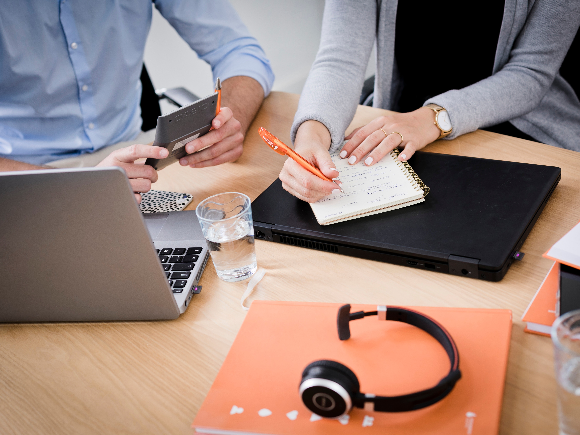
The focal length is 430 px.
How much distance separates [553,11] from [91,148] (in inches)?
51.7

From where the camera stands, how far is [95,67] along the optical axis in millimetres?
1345

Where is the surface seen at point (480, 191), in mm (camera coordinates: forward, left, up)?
(713, -308, 43)

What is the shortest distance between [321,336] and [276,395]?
94mm

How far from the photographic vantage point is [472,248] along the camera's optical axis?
0.60m

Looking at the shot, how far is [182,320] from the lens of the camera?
24.3 inches

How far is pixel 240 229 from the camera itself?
65 centimetres

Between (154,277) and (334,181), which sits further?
(334,181)

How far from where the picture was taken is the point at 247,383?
489mm

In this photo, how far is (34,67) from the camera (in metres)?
1.22

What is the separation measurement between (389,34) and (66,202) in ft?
3.26

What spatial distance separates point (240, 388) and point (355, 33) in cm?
97

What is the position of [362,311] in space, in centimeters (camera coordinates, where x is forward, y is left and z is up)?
(53, -9, -11)

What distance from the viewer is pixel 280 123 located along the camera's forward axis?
45.8 inches

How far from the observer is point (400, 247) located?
632 millimetres

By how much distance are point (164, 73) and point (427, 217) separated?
232cm

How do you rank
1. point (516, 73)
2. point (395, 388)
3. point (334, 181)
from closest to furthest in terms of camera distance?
point (395, 388)
point (334, 181)
point (516, 73)

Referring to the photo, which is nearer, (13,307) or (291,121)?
(13,307)

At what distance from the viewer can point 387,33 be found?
1186mm

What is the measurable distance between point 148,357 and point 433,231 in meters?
0.44

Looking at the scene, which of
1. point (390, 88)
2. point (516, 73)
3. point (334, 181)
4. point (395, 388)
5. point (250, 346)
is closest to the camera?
point (395, 388)

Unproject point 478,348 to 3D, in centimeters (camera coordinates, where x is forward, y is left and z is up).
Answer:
(49, -21, -15)
